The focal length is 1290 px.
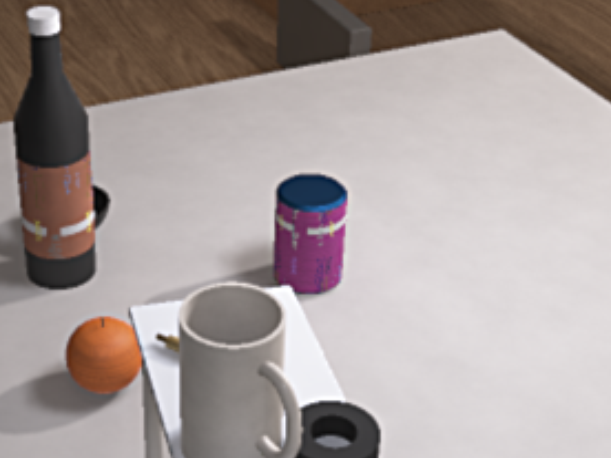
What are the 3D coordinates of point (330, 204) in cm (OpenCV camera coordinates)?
(2.5, -2.5, 130.7)

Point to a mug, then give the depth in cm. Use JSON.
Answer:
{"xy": [235, 381], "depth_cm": 80.5}

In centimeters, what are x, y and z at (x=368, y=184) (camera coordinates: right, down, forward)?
(7.5, -5.3, 155.5)

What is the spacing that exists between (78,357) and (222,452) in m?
0.373

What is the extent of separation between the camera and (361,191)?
154.2 centimetres

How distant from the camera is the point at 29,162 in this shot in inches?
49.87

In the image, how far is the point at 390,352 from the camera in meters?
1.286

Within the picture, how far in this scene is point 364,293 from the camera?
1.368 m

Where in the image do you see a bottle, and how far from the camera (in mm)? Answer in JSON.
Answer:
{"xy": [54, 167], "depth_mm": 1266}

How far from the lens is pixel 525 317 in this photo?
1346mm

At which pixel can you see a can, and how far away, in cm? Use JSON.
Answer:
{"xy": [308, 233], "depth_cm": 131.4}

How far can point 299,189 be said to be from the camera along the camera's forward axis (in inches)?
52.30

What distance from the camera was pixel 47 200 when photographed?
1.286 m

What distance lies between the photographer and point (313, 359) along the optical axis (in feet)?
3.149
